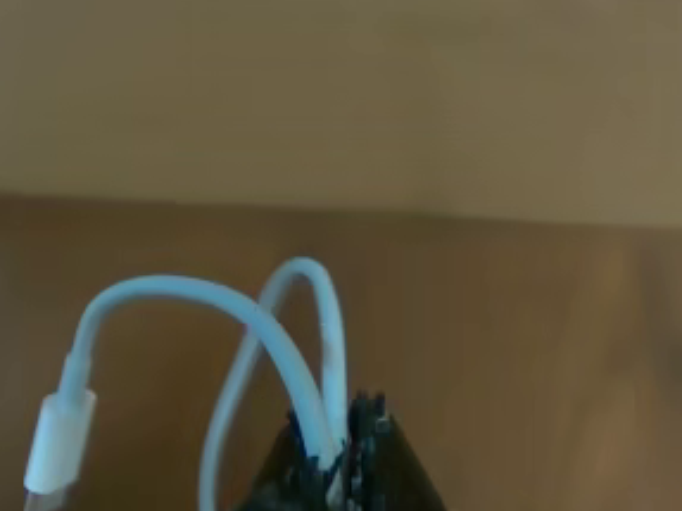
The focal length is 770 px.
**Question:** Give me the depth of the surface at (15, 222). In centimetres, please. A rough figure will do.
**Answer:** 56 cm

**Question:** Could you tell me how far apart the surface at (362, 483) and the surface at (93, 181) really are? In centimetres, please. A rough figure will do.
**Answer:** 49 cm

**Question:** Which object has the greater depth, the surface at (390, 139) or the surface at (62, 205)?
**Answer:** the surface at (62, 205)

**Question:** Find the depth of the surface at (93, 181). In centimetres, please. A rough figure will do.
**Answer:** 53 cm

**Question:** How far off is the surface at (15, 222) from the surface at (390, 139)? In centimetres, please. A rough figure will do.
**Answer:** 30 cm

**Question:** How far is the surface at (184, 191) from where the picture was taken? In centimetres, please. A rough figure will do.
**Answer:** 51 cm

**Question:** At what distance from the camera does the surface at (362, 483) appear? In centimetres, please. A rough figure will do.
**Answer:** 8 cm

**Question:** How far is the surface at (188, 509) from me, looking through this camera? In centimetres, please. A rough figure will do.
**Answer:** 38 cm

